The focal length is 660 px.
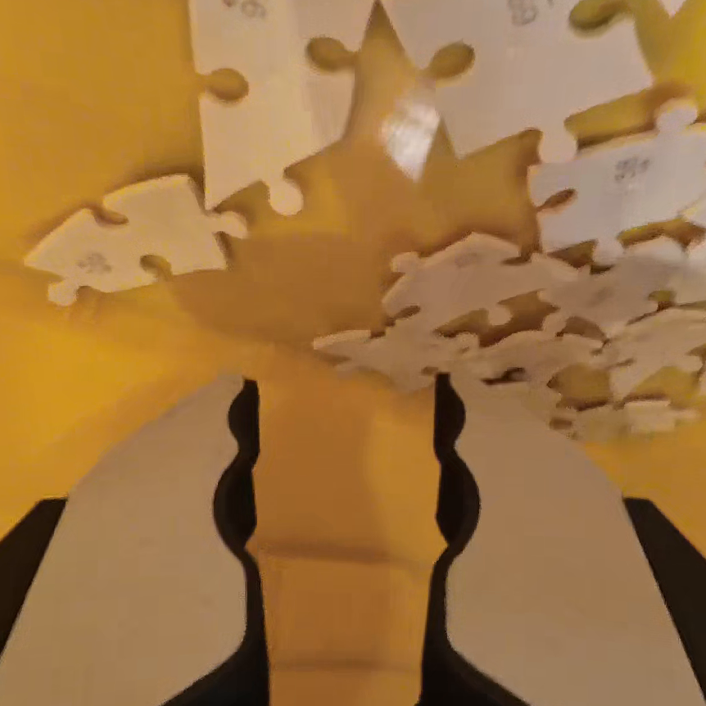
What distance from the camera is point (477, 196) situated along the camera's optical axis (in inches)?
4.63

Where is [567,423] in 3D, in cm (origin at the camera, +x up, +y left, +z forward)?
(-2.4, -6.7, 20.5)

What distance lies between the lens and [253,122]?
0.331 feet

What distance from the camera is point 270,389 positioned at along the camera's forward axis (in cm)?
15.9

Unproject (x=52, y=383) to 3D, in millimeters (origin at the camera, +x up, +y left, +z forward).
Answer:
(-7, 59, 131)

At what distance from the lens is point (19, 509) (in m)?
0.120

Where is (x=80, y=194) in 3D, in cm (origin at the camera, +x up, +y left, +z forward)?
(2.6, 4.6, 11.7)

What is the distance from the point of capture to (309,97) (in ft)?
0.320

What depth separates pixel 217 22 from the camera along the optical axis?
8.9 centimetres

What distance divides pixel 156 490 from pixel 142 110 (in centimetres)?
5.6

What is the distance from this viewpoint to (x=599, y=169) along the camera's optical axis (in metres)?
0.109

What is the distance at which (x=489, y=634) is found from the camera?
7.0 cm

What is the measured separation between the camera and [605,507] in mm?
89
